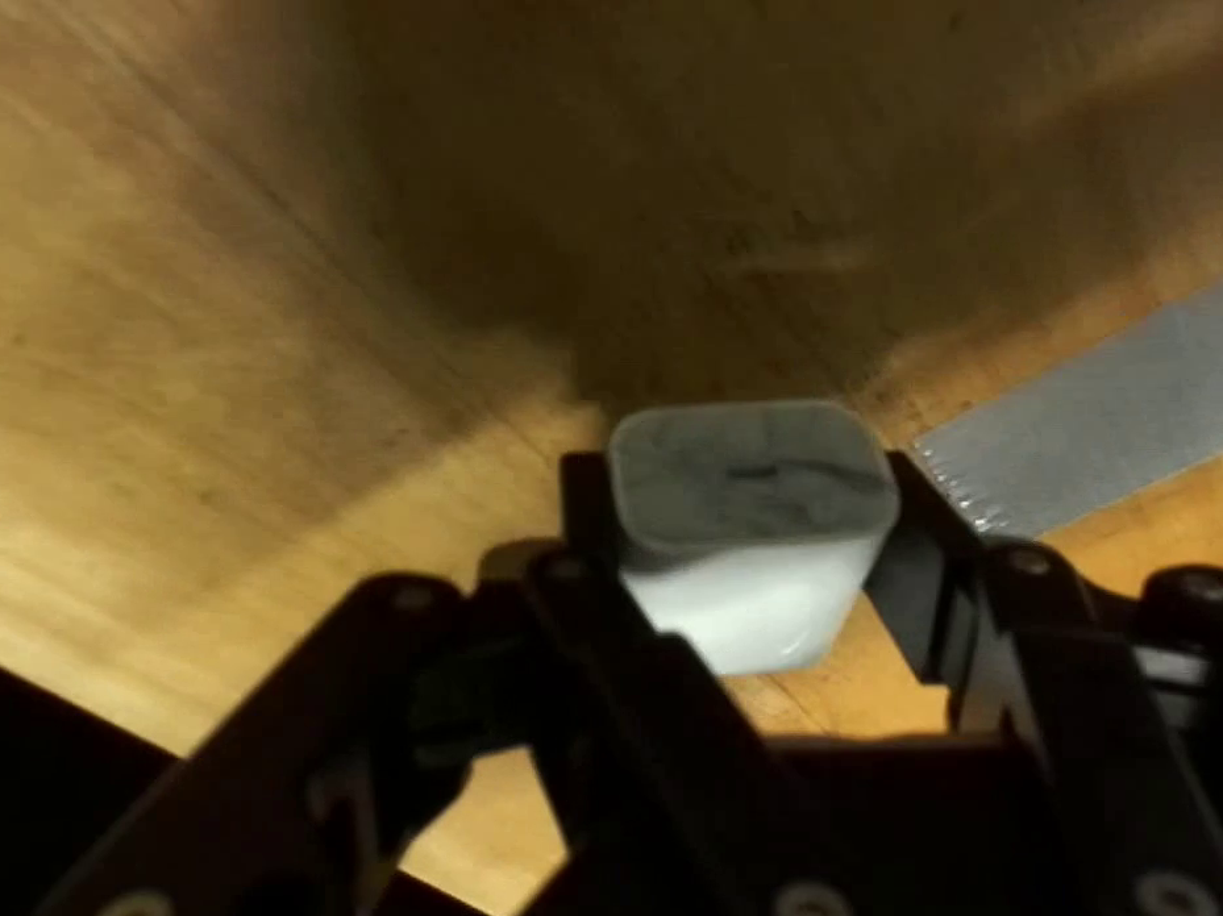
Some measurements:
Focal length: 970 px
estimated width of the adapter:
0.040 meters
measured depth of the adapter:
0.146 meters
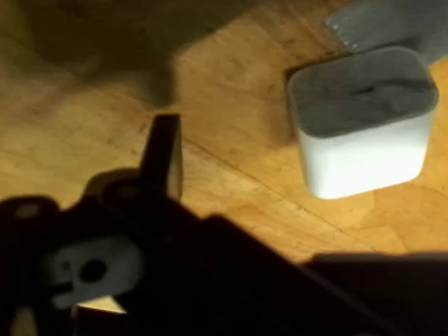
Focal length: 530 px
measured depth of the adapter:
0.149 meters
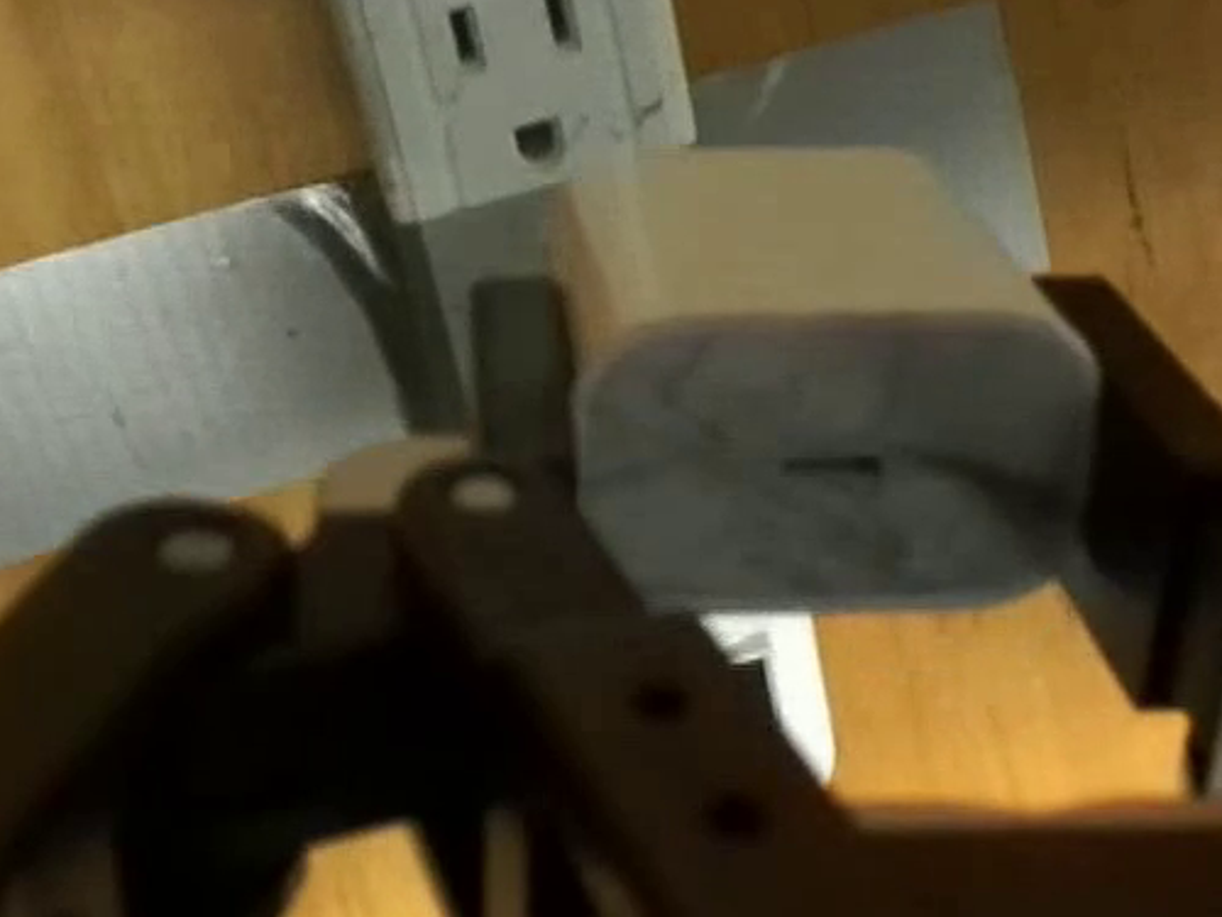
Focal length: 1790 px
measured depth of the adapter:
0.146 meters
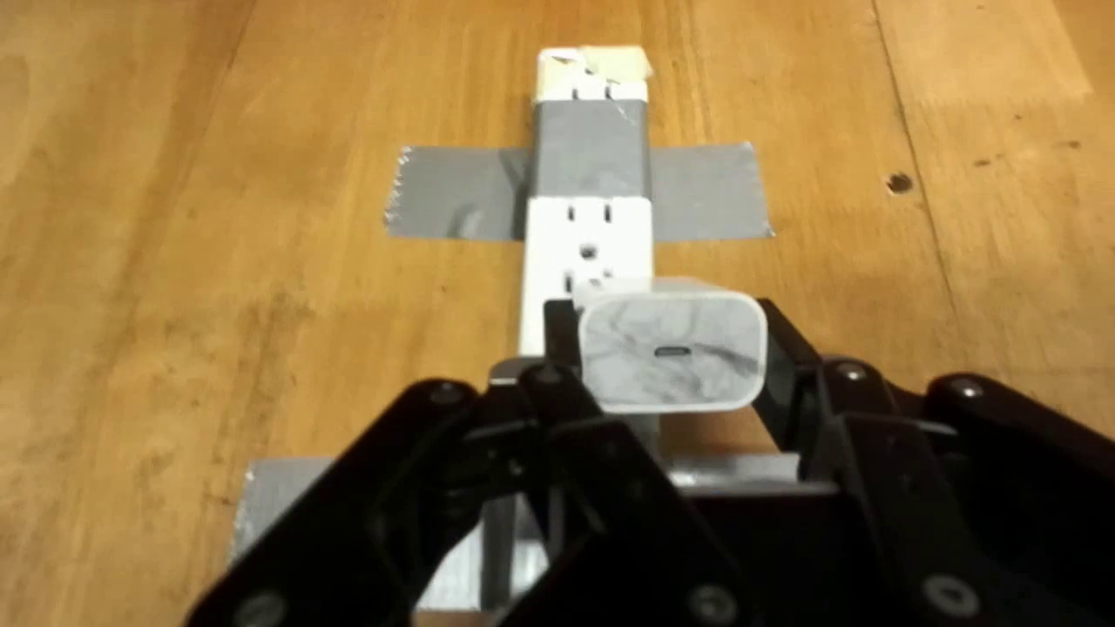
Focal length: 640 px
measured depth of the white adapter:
0.149 meters
